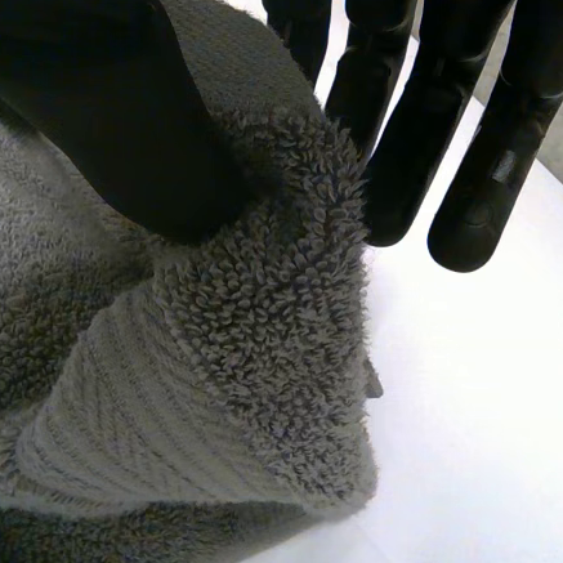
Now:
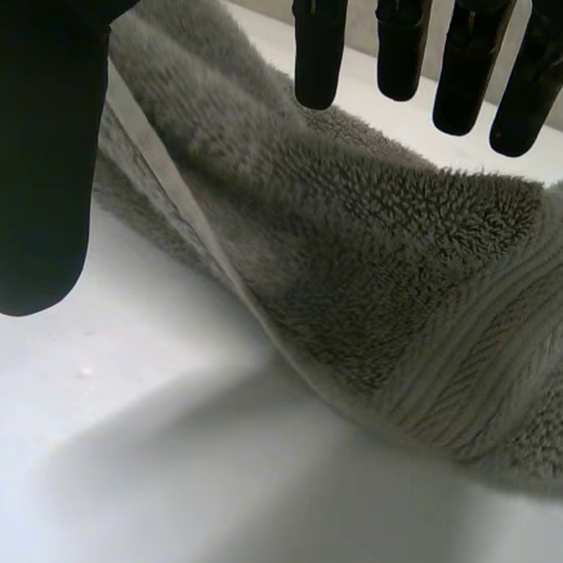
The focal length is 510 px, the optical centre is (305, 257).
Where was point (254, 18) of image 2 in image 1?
out of view
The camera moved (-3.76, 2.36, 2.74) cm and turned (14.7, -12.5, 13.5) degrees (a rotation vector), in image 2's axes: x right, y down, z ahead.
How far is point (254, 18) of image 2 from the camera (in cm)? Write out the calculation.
Match in image 1: out of view, so can't triangulate
Depth ≈ 81.5 cm
